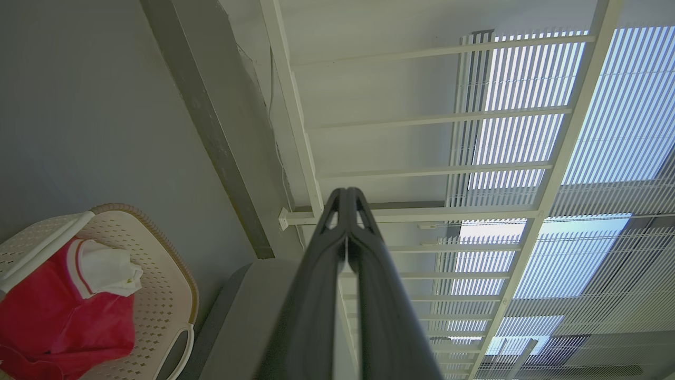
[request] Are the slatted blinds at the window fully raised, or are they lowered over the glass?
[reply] The blinds are lowered over the glass, with light passing between the slats.
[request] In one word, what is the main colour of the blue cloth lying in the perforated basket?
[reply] Red
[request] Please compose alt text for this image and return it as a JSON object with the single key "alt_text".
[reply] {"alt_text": "A tilted view past a dark gripper of a perforated basket holding fabric, with a pale railing and a window with blinds nearby."}
[request] Is the gap between the camera and pixel (x=174, y=360) smaller than 10 inches? Answer yes or no.
[reply] No
